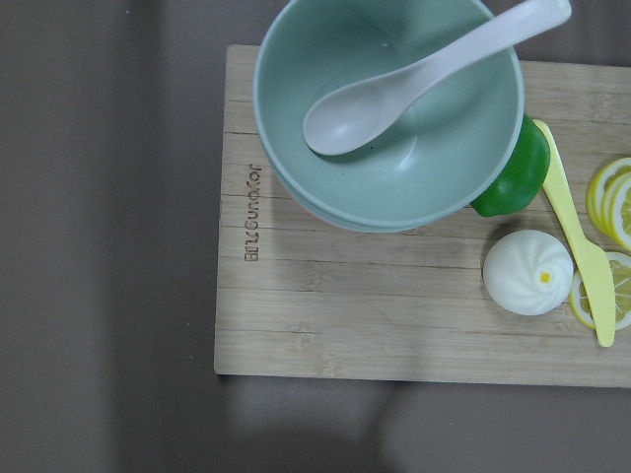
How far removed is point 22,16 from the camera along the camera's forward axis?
13.25 inches

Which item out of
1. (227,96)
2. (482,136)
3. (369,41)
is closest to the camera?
(482,136)

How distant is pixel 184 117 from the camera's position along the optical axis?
34.2 centimetres

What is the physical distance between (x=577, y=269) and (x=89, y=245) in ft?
1.191

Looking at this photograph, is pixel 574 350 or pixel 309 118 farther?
pixel 574 350

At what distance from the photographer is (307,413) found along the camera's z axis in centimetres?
35.1

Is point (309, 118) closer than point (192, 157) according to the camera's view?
Yes

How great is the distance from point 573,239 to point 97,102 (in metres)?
0.366

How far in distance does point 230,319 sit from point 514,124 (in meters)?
0.224

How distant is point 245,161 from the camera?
0.328 m

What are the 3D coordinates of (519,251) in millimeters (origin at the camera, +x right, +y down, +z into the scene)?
(137, 11, 309)

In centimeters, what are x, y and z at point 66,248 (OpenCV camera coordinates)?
(-18.8, 1.0, 34.2)

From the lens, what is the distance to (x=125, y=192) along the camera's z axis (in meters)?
0.342

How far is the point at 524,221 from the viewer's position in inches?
13.24

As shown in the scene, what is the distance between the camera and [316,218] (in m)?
0.330

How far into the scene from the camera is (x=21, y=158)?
0.339 metres

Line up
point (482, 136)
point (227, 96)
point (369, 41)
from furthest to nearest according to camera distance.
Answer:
point (227, 96) → point (369, 41) → point (482, 136)

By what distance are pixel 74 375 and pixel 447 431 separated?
0.947 ft

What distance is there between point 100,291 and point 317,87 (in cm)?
22.2

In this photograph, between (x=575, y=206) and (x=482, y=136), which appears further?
(x=575, y=206)

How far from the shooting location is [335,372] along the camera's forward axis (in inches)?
13.18

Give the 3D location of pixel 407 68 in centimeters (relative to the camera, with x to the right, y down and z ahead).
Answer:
(4.9, -8.9, 24.4)

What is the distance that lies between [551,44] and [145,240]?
1.126 ft
